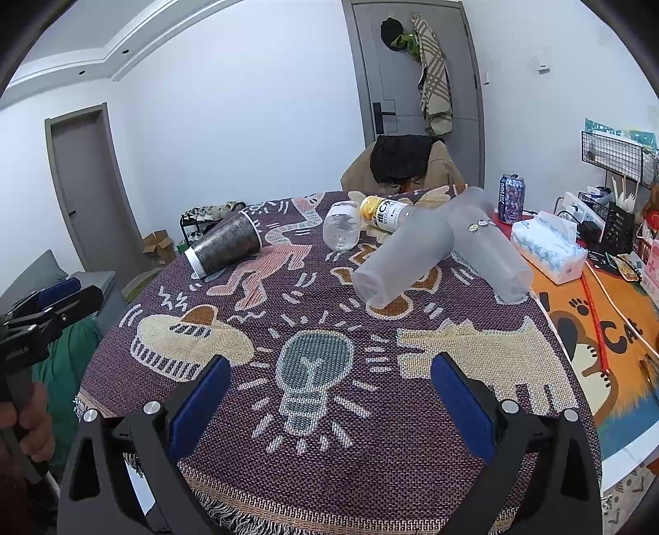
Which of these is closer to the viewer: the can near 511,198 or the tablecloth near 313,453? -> The tablecloth, it seems.
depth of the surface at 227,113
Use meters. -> 1.562 m.
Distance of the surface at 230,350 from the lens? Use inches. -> It's about 10.9 in away.
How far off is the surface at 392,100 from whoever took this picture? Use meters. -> Depth: 1.365 m.
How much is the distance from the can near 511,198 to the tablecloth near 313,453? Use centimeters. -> ~58.8 cm
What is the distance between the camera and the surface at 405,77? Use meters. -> Roughly 1.241 m from the viewpoint.
